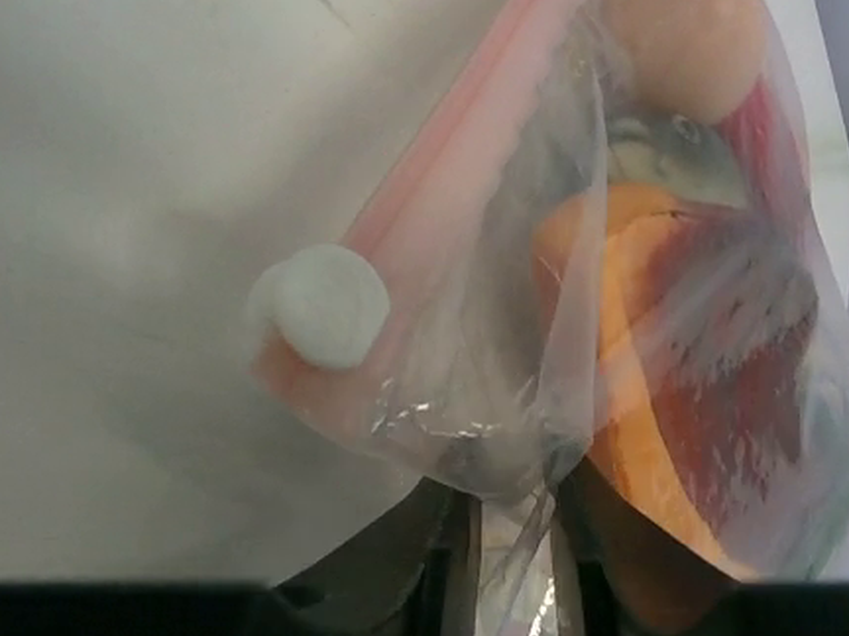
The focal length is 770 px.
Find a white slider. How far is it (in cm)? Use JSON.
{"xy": [323, 295], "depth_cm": 9.5}
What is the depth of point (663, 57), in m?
0.202
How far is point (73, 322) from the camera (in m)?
0.103
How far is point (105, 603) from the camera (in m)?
0.034
